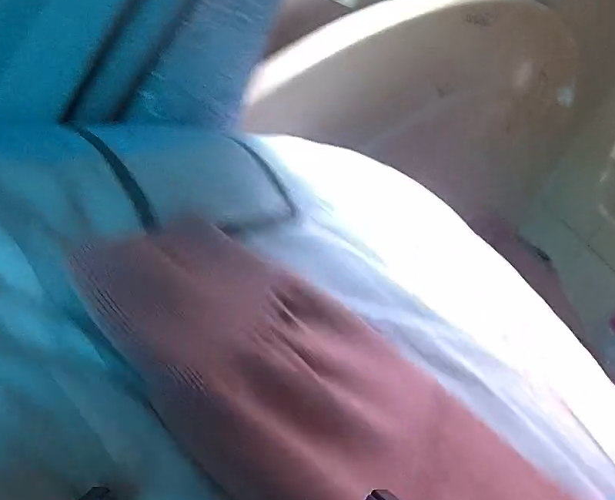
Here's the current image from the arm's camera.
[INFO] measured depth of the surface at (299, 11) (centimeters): 61.6
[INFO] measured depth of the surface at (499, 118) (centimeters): 115.9
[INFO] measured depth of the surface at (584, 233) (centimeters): 229.3
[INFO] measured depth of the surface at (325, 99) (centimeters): 64.9
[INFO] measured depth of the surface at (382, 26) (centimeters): 62.6
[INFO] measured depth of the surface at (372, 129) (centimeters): 78.9
